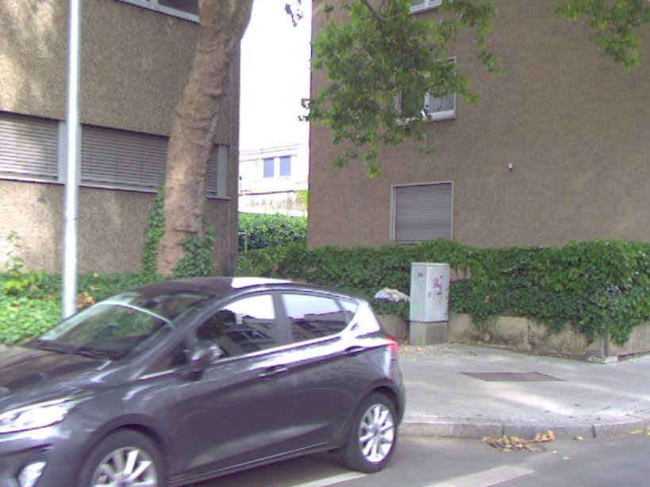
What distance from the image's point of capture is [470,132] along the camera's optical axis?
20.3 m

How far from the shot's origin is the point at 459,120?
20480 mm

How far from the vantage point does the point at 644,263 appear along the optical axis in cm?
1392

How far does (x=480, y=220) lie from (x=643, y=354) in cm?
697

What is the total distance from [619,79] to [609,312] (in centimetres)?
712

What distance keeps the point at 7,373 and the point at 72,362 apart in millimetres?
386

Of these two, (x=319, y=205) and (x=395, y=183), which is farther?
(x=319, y=205)

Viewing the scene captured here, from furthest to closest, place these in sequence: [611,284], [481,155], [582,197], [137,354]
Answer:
[481,155] > [582,197] > [611,284] > [137,354]

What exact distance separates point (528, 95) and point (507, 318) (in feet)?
26.8

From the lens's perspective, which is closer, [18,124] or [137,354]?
[137,354]

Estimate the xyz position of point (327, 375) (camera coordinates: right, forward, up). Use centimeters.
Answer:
(0, 579, -92)

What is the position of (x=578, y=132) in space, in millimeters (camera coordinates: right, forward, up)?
(5377, 18733, 2315)

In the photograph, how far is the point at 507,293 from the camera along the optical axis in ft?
45.5

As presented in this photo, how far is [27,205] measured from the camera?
1412 cm

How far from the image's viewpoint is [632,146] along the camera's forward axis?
18.0 metres

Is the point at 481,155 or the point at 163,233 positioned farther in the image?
the point at 481,155

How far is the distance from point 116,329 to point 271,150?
234ft

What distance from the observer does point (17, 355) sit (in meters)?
4.78

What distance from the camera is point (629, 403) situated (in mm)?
9431

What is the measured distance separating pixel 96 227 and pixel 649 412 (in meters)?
10.4

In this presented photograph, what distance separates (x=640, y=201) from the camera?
17.9m

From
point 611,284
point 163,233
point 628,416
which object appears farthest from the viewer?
point 611,284

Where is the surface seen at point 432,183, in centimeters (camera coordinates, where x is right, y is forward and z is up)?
(261, 2105, 147)
